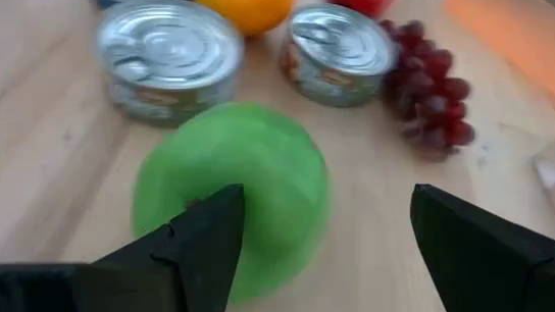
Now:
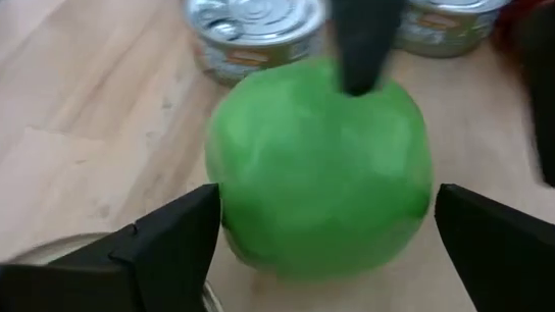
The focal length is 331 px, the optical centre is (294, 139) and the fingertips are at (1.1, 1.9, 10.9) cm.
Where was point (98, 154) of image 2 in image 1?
out of view
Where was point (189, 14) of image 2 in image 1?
[100, 47]
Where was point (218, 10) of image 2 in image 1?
[131, 47]
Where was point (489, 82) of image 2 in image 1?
[375, 131]
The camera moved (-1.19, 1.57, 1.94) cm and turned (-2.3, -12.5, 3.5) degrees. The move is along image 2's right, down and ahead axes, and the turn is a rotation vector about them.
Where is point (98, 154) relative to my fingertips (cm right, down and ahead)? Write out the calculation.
Same point in image 1: out of view, so can't triangulate
Depth: about 16.4 cm
Right of the camera = (x - centre x) * depth / focal length = (98 - 294) * 16.4 / 331 = -9.7 cm
Down from the camera = (y - centre y) * depth / focal length = (154 - 139) * 16.4 / 331 = 0.7 cm
From the fingertips = (right, down, depth) - fingertips = (-9.7, 0.7, 16.4) - (1.1, 1.9, 10.9) = (-10.8, -1.2, 5.5) cm
If I closed now, would that point be between the fingertips? no
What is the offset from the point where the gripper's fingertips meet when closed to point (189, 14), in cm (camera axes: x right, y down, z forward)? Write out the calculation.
Same point in image 1: (100, 47)
Lens distortion: small
With the camera's turn undone = (100, 47) rotated by (2.3, 12.5, -3.5) degrees = (181, 51)
Disparity in y = 51 - 14 = 37 px
Pixels from centre = 51 - 139 = -88 px
Depth = (focal length * move down - pixels from centre * move ahead) / disparity = (331 * 1.57 - (-88) * 1.94) / 37 = (519.67 - (-170.72)) / 37 = 690.39 / 37 = 18.7 cm
Right of the camera = (x - centre x) * depth / focal length = (189 - 294) * 18.7 / 331 = -5.9 cm
Down from the camera = (y - centre y) * depth / focal length = (14 - 139) * 18.7 / 331 = -7.1 cm
From the fingertips = (right, down, depth) - fingertips = (-5.9, -7.1, 18.7) - (1.1, 1.9, 10.9) = (-7.0, -9.0, 7.8) cm
If I closed now, would that point be between the fingertips? no
